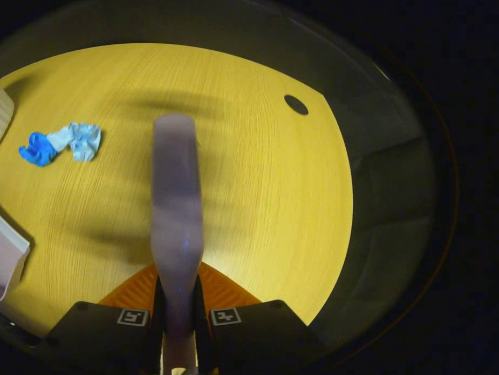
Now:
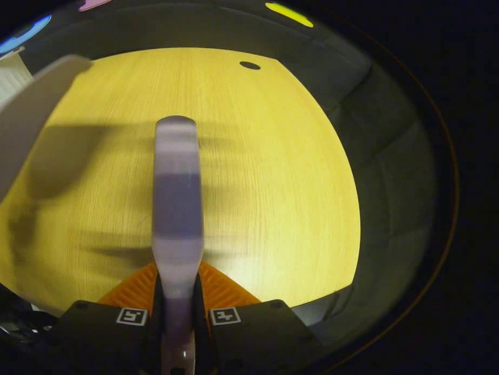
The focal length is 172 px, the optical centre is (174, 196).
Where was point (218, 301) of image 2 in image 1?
on the gripper
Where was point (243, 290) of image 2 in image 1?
on the gripper
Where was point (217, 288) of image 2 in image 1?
on the gripper
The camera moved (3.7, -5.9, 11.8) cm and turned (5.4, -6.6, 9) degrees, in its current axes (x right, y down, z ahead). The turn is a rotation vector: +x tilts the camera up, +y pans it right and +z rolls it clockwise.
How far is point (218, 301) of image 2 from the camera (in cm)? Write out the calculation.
In image 1: it moves with the camera, so can't triangulate
Depth by eye ≈ 8.2 cm
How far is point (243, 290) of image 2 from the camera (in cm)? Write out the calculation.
In image 1: it moves with the camera, so can't triangulate
Depth by eye ≈ 8.9 cm
